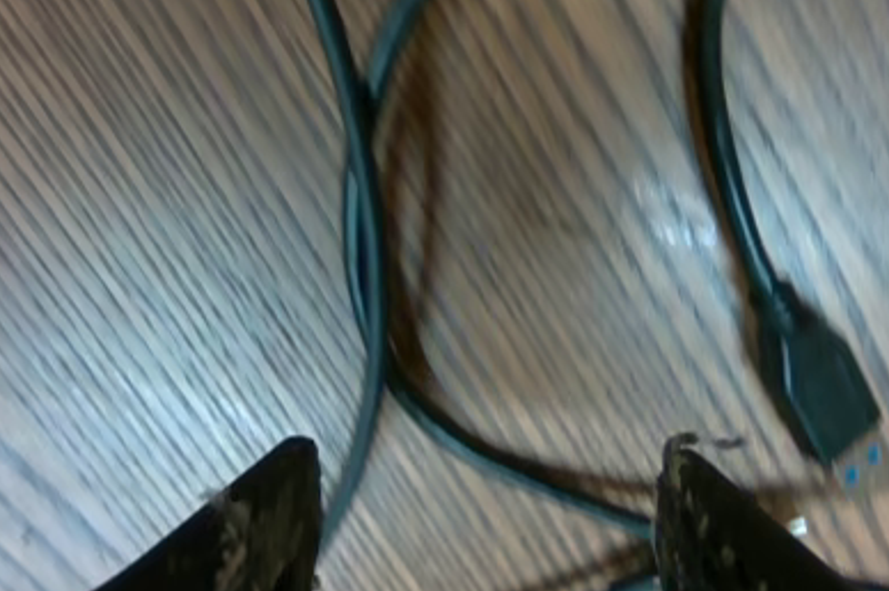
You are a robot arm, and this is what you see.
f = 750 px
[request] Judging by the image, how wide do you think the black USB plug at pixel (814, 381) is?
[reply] around 0.7 in
